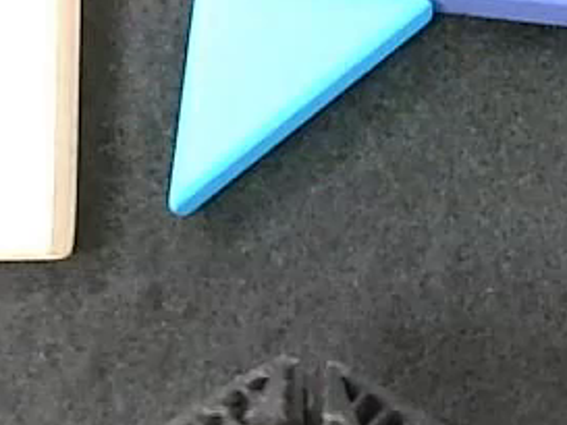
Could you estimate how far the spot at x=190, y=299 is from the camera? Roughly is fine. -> About 14 centimetres.
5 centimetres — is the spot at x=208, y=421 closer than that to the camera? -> No.
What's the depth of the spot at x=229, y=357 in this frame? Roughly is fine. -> About 14 centimetres.
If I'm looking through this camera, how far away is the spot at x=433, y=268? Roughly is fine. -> About 14 centimetres.
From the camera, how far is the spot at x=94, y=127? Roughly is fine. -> About 15 centimetres.
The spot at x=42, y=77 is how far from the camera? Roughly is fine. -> About 15 centimetres.
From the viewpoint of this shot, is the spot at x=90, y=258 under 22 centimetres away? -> Yes.
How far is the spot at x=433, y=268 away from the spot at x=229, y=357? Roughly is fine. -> About 3 centimetres.
